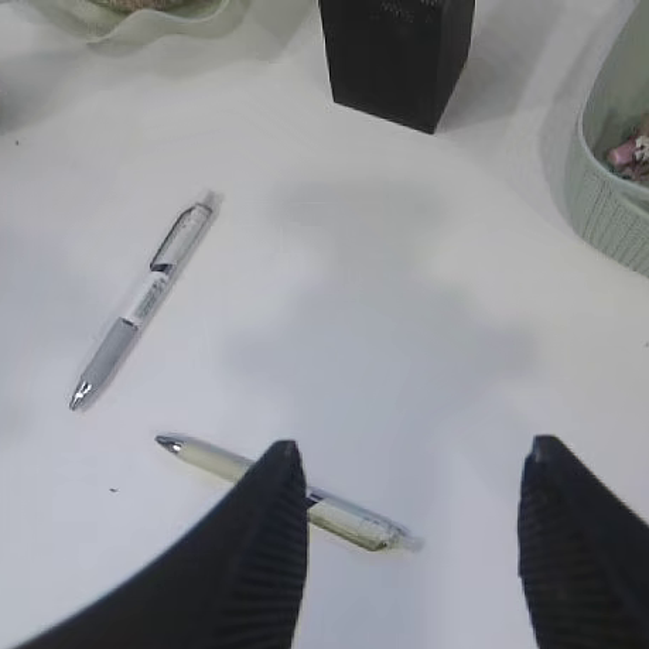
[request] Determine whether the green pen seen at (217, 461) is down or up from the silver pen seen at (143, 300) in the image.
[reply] Down
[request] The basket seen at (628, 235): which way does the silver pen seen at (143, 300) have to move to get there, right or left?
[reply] Right
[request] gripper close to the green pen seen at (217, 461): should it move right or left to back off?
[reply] Right
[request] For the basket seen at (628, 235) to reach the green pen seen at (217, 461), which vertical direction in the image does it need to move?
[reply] Down
